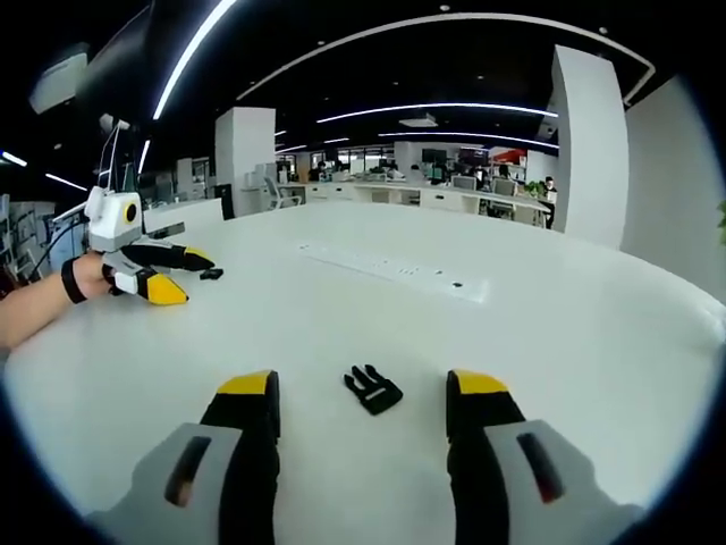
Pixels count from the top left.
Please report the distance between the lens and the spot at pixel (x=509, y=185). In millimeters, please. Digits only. 2812
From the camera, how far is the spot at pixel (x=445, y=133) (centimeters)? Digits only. 461.7
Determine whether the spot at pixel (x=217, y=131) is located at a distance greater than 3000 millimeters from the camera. Yes.
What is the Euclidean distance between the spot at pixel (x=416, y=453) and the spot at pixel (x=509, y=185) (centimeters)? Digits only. 368.3
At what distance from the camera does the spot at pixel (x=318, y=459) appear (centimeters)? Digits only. 8.7
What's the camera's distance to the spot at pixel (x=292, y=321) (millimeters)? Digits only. 199
